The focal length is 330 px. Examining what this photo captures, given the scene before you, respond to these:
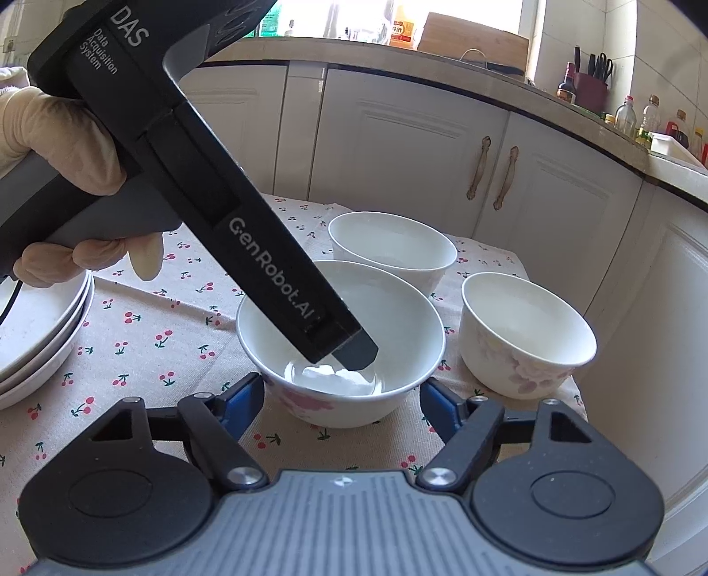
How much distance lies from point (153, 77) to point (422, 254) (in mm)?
264

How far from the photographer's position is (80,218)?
91 millimetres

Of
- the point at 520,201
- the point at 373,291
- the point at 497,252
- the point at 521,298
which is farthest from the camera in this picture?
the point at 520,201

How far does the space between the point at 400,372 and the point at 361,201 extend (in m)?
0.582

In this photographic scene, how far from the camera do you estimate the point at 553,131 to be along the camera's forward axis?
1.629 ft

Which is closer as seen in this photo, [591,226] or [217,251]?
[217,251]

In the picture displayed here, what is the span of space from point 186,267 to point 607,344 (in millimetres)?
813

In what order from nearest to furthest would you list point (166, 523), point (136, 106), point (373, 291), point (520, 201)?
point (166, 523), point (136, 106), point (373, 291), point (520, 201)

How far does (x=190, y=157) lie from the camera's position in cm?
6.7

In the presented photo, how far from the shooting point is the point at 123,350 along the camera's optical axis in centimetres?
18.8

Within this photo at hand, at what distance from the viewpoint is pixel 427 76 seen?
0.479m

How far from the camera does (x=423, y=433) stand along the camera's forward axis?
174mm

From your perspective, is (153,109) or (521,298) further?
(521,298)

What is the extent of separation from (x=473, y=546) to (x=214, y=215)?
3.31 inches

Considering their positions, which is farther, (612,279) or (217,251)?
(612,279)

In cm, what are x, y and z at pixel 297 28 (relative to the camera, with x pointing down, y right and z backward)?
(-101.4, -17.3, -88.7)

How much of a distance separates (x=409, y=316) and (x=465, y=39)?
1059 mm

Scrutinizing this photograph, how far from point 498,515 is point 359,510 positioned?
0.024 m

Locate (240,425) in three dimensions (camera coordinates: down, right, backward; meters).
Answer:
(0.043, -0.037, -0.107)

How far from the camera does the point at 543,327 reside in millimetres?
228

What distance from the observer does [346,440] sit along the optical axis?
16.5 centimetres

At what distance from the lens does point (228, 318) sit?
223mm

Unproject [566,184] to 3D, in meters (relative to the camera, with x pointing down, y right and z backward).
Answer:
(-0.252, 0.471, -0.547)
